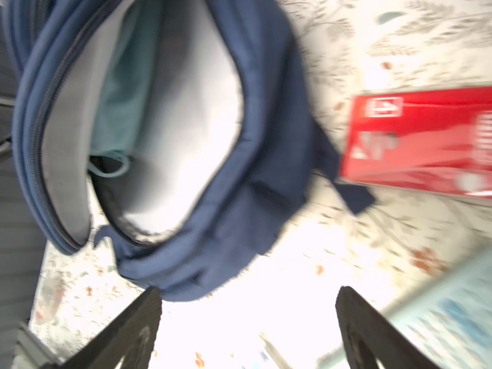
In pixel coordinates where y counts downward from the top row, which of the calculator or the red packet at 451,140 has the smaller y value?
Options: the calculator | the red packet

the red packet

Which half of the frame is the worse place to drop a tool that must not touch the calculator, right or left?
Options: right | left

right

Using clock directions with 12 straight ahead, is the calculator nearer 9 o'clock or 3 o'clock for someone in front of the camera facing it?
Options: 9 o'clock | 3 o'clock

9 o'clock

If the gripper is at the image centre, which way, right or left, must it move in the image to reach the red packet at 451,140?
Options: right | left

right

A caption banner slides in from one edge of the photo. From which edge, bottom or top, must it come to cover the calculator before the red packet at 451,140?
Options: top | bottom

bottom

